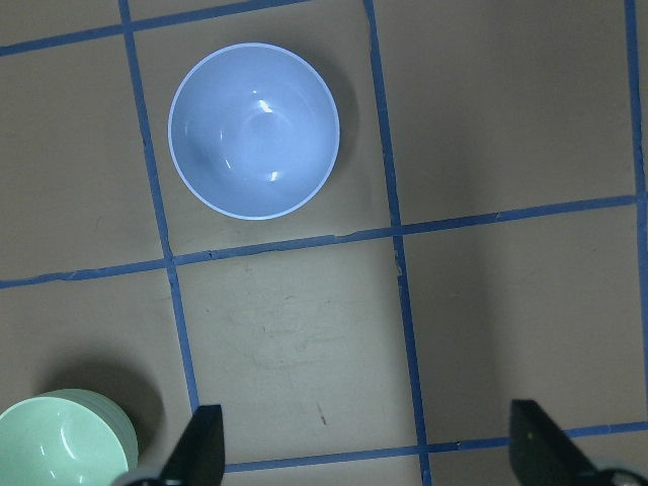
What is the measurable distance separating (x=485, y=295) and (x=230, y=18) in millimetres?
378

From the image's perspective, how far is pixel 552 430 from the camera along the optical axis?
0.405 feet

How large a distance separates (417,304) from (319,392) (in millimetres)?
143

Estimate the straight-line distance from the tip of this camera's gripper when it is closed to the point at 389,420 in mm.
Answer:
375

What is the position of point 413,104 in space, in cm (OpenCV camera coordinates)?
(8.6, -13.8, 46.4)

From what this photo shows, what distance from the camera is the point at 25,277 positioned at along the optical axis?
51.3 cm

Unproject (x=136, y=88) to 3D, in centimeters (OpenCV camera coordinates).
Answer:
(-19.5, -16.0, 48.0)

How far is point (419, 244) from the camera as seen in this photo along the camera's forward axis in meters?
0.481

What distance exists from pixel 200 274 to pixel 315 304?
126 mm

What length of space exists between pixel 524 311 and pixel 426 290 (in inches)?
4.01

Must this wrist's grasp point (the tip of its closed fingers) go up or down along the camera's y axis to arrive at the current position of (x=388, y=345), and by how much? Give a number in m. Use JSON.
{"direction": "down", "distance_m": 0.049}

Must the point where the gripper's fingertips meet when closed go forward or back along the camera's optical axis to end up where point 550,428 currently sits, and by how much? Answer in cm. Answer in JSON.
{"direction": "back", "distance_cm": 3.6}

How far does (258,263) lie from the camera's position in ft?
1.621

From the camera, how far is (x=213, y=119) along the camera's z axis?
45.1cm

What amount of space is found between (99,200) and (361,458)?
0.395m

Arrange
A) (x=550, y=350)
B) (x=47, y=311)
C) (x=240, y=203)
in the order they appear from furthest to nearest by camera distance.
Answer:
(x=47, y=311), (x=550, y=350), (x=240, y=203)

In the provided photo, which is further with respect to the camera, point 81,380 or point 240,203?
point 81,380

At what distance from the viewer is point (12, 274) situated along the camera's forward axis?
1.684ft

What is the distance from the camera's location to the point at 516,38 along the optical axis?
0.450 meters

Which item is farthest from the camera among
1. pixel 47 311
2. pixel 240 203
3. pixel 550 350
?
pixel 47 311

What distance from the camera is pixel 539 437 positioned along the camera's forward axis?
4.86 inches

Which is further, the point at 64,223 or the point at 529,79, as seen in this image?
the point at 64,223

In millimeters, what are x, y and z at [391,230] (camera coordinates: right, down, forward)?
(66, -15, 481)

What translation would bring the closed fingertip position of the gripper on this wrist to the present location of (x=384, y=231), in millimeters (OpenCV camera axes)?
(47, -71, 322)

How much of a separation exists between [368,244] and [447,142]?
0.422 ft

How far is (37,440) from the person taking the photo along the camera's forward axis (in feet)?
1.677
